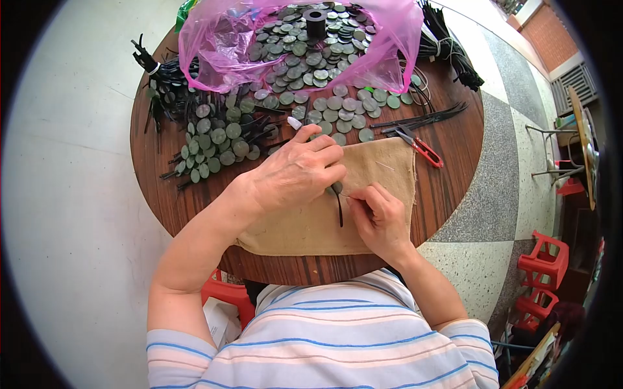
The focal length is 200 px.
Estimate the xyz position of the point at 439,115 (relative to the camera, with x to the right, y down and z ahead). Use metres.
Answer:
(0.242, -0.138, 0.288)

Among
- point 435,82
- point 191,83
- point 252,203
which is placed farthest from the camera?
point 435,82

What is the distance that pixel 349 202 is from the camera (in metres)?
0.278

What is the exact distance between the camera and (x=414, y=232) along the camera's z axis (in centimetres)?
29.6

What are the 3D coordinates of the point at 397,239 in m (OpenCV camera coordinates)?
(0.120, 0.065, 0.240)

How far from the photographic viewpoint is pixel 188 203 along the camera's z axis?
335 mm

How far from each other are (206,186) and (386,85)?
1.134 feet

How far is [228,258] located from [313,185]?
21.8 centimetres

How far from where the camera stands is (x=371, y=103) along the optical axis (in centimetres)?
30.0

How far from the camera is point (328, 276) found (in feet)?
1.011

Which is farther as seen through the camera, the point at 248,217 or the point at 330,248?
the point at 330,248

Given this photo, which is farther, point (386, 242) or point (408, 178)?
point (408, 178)

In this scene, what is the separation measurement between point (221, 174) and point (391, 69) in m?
0.330

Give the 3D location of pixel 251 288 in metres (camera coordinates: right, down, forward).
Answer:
(-0.132, 0.230, 0.416)

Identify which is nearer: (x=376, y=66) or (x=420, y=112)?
(x=376, y=66)

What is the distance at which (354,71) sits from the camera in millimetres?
261

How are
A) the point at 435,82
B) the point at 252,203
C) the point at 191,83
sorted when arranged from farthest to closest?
the point at 435,82
the point at 191,83
the point at 252,203

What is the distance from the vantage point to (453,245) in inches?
35.74

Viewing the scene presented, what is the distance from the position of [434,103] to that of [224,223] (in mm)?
399

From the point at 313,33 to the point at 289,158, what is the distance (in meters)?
0.280

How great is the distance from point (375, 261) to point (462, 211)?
1005 mm

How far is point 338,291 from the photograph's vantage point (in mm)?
277

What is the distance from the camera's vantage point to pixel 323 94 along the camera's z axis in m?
0.314
